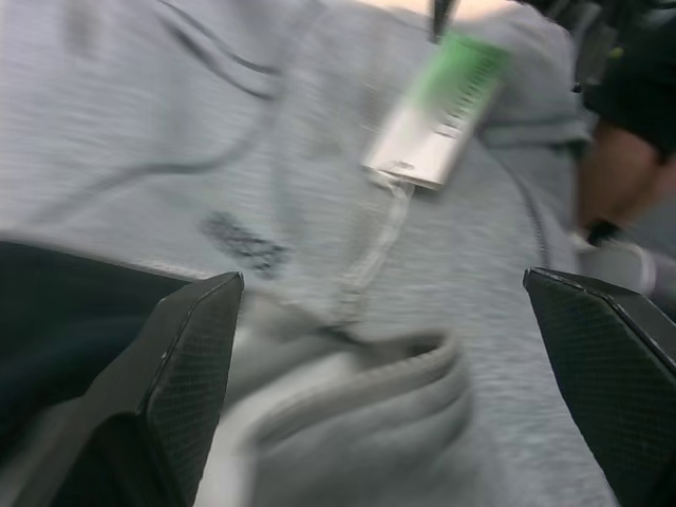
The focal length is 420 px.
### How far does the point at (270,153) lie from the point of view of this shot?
24.3 centimeters.

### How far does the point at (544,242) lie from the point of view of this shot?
23.2 centimeters.

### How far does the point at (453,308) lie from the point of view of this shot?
19.5 centimeters.

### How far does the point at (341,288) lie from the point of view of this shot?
19.6 centimeters.

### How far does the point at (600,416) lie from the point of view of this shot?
7.3 centimeters.

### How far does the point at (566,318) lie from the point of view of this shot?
8.5 centimeters.

